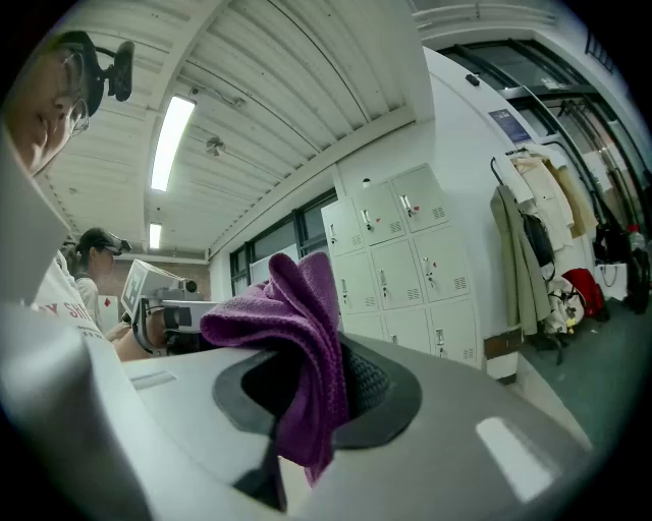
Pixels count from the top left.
In camera coordinates, point column 288, row 131 has a depth of 1.5 m.
Of the two, point column 188, row 209 and point column 435, row 196, the farther is point column 188, row 209.
Point column 288, row 131 and point column 215, row 237 sit about 3.3 m from each other.
The estimated depth of point column 258, row 214 from the camera is 2.6 m.
